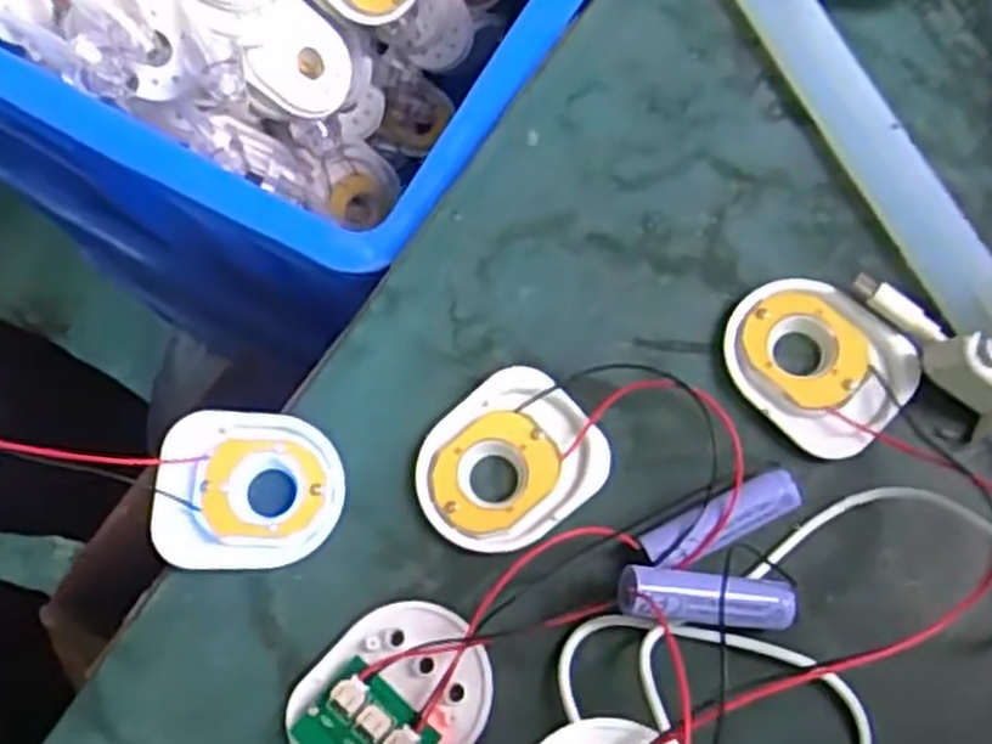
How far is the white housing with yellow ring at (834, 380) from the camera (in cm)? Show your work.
Endpoints: (745, 296), (887, 425)
Actual size ≈ 6.2 cm
Apparent size = sqrt((887 - 745)^2 + (425 - 296)^2) = 192 px
Focal length ≈ 950 px
Depth = focal length * actual size / apparent size = 950 * 6.2 / 192 = 30.7 cm
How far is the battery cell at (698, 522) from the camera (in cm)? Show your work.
Endpoints: (647, 558), (796, 483)
Actual size ≈ 5.0 cm
Apparent size = sqrt((796 - 647)^2 + (558 - 483)^2) = 167 px
Depth = focal length * actual size / apparent size = 950 * 5.0 / 167 = 28.4 cm
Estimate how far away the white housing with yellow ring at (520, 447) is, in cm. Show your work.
Endpoints: (435, 530), (576, 405)
Actual size ≈ 6.0 cm
Apparent size = sqrt((576 - 435)^2 + (530 - 405)^2) = 188 px
Depth = focal length * actual size / apparent size = 950 * 6.0 / 188 = 30.3 cm
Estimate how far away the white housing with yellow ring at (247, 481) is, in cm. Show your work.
Endpoints: (153, 487), (345, 487)
Actual size ≈ 6.0 cm
Apparent size = 345 - 153 = 192 px
Depth = focal length * actual size / apparent size = 950 * 6.0 / 192 = 29.7 cm
